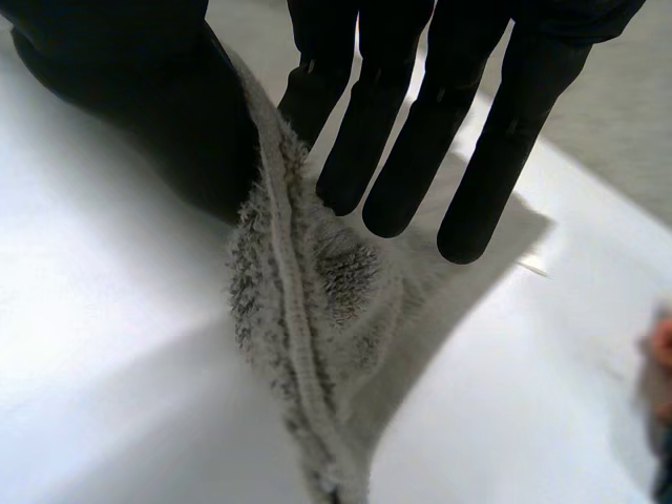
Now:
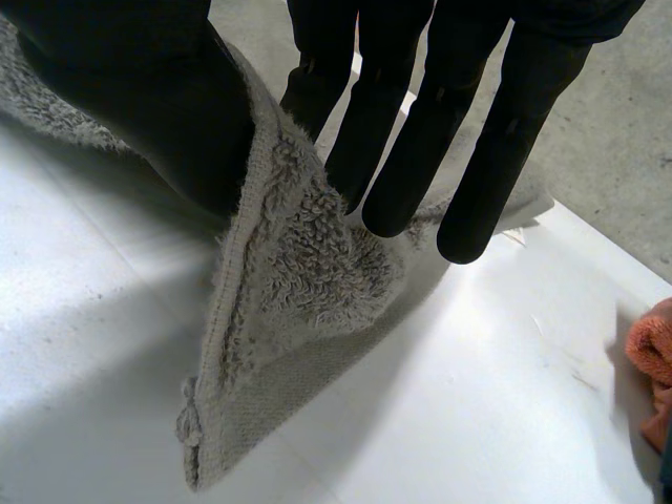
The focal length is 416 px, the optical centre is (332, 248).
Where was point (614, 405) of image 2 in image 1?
[638, 392]
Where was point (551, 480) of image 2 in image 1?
[570, 447]
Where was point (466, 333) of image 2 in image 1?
[507, 332]
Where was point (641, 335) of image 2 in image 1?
[667, 333]
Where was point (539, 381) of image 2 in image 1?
[568, 371]
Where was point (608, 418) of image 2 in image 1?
[628, 402]
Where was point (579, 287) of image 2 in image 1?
[619, 283]
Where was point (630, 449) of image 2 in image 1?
[645, 428]
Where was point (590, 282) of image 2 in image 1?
[632, 278]
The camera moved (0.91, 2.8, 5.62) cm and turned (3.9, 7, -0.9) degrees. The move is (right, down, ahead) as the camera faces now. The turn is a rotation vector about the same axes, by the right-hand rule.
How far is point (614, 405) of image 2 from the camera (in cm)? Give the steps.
In image 1: (638, 392)
Lens distortion: small
Corrected for the turn = (638, 392) rotated by (-3.9, -7, 0.9) degrees = (570, 416)
Disparity in x = 570 - 614 = -44 px
Pixels from centre = 570 - 332 = 238 px
Depth = (focal length * move right - pixels from centre * move ahead) / disparity = (416 * 0.91 - 238 * 5.62) / (-44) = (378.56 - 1337.56) / (-44) = -959 / (-44) = 21.8 cm
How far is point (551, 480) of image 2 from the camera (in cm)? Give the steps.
In image 1: (570, 447)
Lens distortion: small
Corrected for the turn = (570, 447) rotated by (-3.9, -7, 0.9) degrees = (510, 473)
Disparity in x = 510 - 551 = -41 px
Pixels from centre = 510 - 332 = 178 px
Depth = (focal length * move right - pixels from centre * move ahead) / disparity = (416 * 0.91 - 178 * 5.62) / (-41) = (378.56 - 1000.36) / (-41) = -621.8 / (-41) = 15.2 cm
